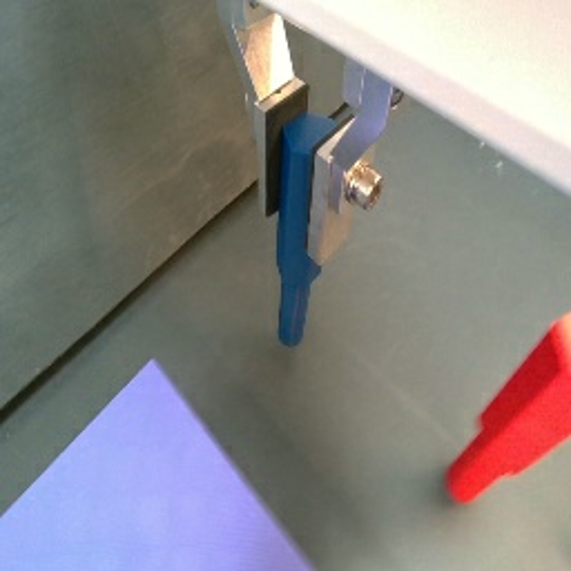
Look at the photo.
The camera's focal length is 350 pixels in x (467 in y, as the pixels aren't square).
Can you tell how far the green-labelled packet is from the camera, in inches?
Green-labelled packet not found.
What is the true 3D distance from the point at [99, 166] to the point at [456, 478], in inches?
9.4
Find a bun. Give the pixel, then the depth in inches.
No bun visible.
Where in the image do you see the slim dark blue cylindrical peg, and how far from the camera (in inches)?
[293, 291], 7.2 inches
